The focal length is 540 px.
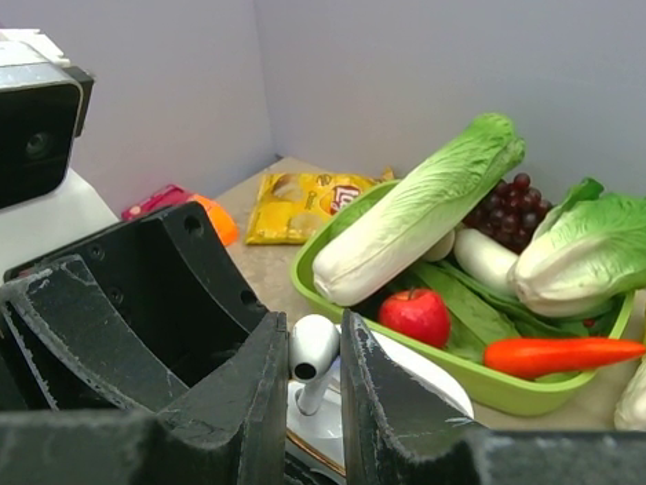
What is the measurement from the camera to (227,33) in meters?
0.883

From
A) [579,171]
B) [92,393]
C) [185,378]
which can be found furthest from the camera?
[579,171]

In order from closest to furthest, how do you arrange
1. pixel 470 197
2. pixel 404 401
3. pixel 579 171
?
pixel 404 401, pixel 470 197, pixel 579 171

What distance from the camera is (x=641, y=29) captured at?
0.539 m

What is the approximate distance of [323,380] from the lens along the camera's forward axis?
0.506 ft

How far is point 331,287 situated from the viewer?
0.563m

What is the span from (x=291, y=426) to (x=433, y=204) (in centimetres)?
45.8

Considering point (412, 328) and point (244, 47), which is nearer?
point (412, 328)

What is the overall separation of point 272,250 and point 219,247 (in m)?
0.609

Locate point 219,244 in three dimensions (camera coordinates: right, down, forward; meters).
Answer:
(-0.036, 0.001, 0.190)

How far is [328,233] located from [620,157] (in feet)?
1.145

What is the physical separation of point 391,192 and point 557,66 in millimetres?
235

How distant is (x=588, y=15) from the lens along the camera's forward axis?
56.6cm

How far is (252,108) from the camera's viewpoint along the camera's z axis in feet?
3.214

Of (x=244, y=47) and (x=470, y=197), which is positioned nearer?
(x=470, y=197)

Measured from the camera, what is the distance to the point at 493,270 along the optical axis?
61.0cm

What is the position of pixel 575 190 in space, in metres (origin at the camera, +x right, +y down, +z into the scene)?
(0.272, -0.056, 0.586)

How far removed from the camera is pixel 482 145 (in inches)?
24.32

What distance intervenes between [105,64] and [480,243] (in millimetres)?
557

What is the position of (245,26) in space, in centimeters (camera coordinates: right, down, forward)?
(-12.8, -35.6, 90.4)

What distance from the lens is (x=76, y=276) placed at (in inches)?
5.74

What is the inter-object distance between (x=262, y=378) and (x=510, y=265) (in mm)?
555

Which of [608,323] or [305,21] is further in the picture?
[305,21]
